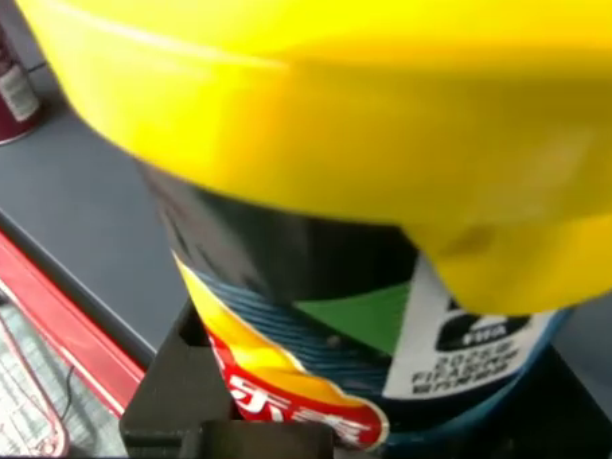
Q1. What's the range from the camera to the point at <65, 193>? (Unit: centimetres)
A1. 30.7

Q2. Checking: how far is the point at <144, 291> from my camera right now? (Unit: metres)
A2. 0.259

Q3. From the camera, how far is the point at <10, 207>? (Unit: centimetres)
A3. 29.7

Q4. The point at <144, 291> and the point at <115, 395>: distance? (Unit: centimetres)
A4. 5.9

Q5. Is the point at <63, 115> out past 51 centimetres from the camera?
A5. No.

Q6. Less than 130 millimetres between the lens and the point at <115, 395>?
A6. No.

